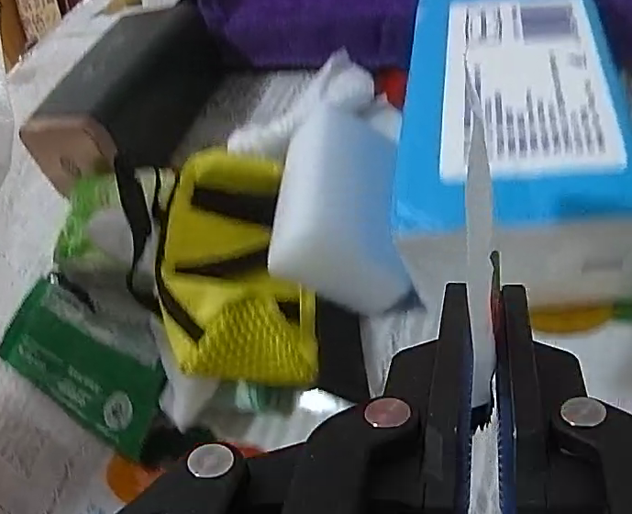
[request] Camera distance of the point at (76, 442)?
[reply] It's about 241 mm away.
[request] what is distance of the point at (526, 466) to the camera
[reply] Estimated at 70 mm.
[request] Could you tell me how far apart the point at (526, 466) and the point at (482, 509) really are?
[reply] About 119 mm, straight-line.
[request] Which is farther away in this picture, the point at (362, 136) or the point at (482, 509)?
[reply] Farther: the point at (362, 136)
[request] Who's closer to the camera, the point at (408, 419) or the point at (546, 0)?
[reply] The point at (408, 419) is closer to the camera.
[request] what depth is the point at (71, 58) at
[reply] I'd estimate 508 mm.
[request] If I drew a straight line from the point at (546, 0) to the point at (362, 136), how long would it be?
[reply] Roughly 112 mm in a straight line.
